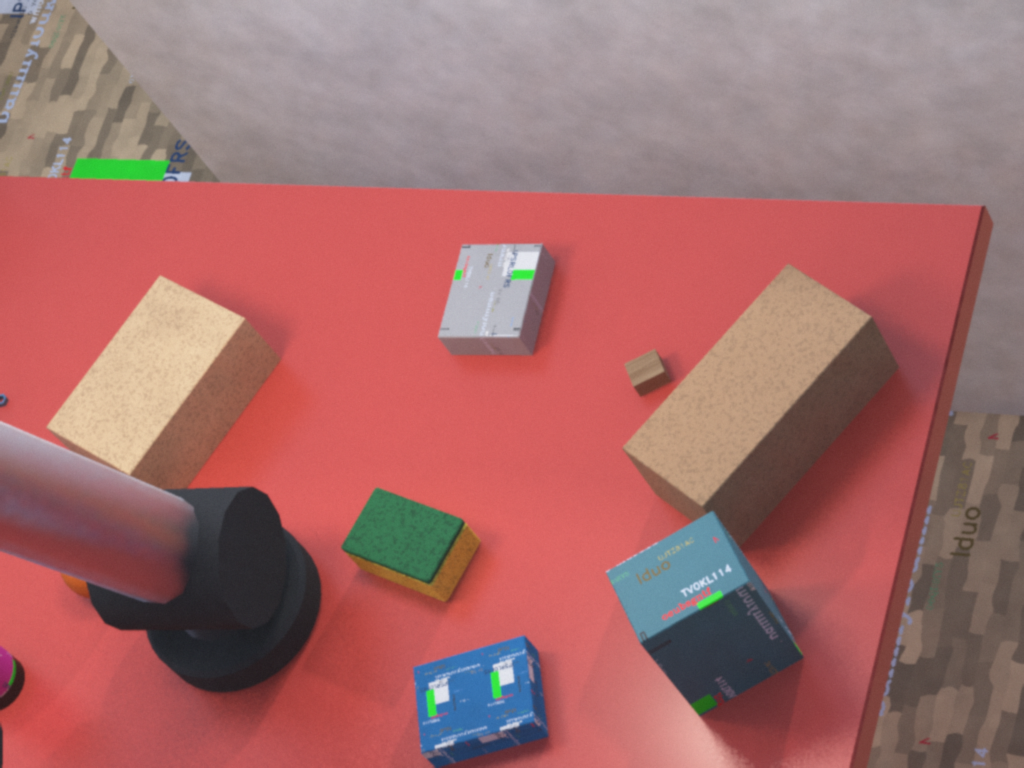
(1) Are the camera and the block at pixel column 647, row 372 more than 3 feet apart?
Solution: Yes
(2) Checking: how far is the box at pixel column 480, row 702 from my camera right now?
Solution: Approximately 6.8 feet
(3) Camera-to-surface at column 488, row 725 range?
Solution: Approximately 6.8 feet
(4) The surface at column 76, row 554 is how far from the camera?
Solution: Approximately 6.5 feet
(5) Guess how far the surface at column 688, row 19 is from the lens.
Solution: Approximately 8.1 feet
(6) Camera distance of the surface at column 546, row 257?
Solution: Approximately 7.5 feet
